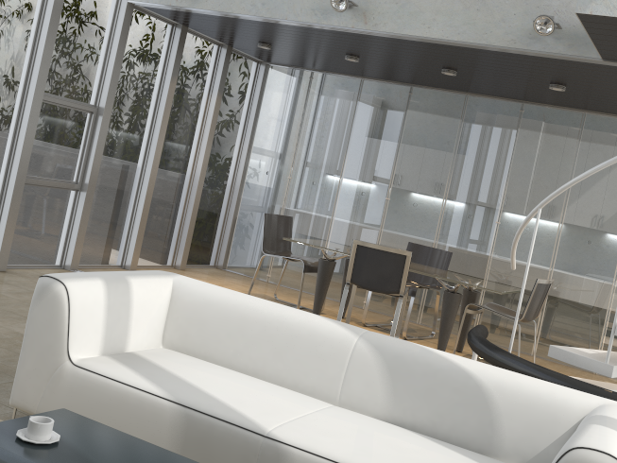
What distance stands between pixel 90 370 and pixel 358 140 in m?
6.72

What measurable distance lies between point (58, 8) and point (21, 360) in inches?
175

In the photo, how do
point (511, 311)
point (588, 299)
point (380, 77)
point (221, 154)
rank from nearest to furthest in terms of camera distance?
point (511, 311), point (588, 299), point (380, 77), point (221, 154)

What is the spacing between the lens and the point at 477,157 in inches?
367

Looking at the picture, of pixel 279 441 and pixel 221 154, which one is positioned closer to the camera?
pixel 279 441

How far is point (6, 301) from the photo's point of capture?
6367 millimetres

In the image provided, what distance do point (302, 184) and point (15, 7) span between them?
4195 millimetres

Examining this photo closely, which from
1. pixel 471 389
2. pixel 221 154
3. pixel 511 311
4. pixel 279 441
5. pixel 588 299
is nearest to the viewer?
pixel 279 441

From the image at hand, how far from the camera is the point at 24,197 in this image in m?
7.72

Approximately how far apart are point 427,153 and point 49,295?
6.44m

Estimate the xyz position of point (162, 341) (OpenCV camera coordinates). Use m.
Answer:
(-0.74, 0.56, 4.36)

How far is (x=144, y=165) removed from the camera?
9083 millimetres

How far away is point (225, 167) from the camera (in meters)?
10.5

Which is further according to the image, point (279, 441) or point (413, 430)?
point (413, 430)

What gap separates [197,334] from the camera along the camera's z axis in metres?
4.26

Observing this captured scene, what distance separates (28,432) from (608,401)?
90.2 inches

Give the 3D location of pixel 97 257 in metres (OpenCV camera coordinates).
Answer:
(-2.17, 0.26, 8.79)

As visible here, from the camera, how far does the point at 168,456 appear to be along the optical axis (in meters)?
2.78

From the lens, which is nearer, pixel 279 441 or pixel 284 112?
pixel 279 441

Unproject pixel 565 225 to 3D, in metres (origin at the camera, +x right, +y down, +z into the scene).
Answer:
(2.76, -0.07, 8.89)

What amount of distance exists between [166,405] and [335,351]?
0.85m

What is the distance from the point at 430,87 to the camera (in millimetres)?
9590

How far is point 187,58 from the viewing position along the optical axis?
9346 millimetres
